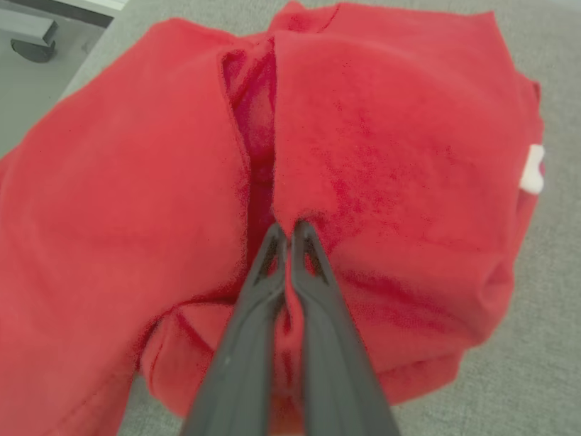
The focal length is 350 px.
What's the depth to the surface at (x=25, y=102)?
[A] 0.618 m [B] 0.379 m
[A]
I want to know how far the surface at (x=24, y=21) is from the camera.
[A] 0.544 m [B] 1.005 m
[A]
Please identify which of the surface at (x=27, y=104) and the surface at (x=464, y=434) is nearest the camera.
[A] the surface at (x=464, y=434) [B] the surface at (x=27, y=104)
[A]
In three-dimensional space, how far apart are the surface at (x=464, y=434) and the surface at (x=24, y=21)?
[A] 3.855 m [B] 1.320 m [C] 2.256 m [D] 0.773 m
[D]
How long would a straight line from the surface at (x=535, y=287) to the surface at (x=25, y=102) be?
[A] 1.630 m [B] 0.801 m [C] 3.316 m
[B]
